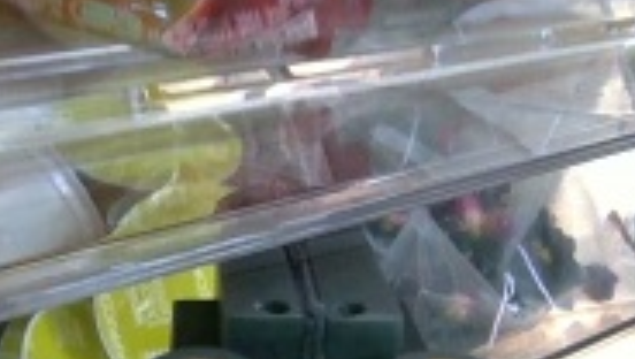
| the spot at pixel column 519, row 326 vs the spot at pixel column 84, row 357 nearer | The spot at pixel column 84, row 357 |
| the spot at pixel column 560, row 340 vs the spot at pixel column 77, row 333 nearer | The spot at pixel column 77, row 333 |
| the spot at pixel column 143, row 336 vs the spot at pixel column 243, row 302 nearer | The spot at pixel column 243, row 302 |
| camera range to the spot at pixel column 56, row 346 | 0.15 metres |
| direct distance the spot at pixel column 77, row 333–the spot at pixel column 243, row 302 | 0.09 metres |
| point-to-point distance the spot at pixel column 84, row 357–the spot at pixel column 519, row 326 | 0.13 metres |
